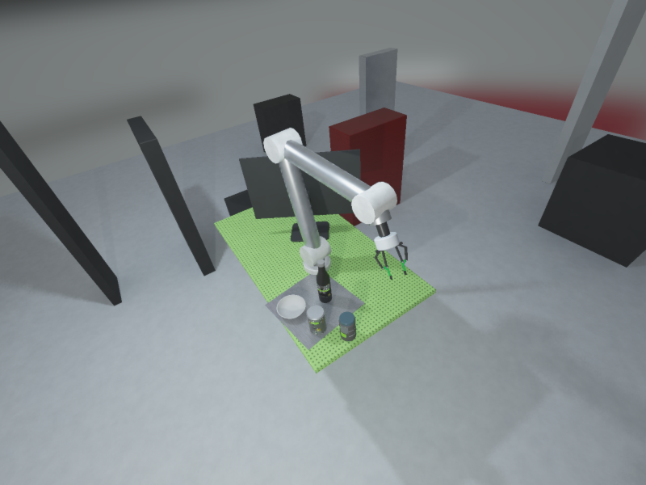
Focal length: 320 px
(1) I'd like the distance from the camera to the bottle at (323, 283). Report lengths in m.
Solution: 1.35 meters
(2) Checking: how far is the can at (316, 319) from my camera right now in m?
Solution: 1.24 meters
(3) Determine the distance from the jar at (347, 326) to the can at (316, 319). Report lengths in m.
Solution: 0.12 meters
(4) From this vantage point, how far off is point (324, 231) in m?
Solution: 1.82 meters
(5) How much distance separates the camera from the bowl at (291, 306) in m?
Solution: 1.43 meters
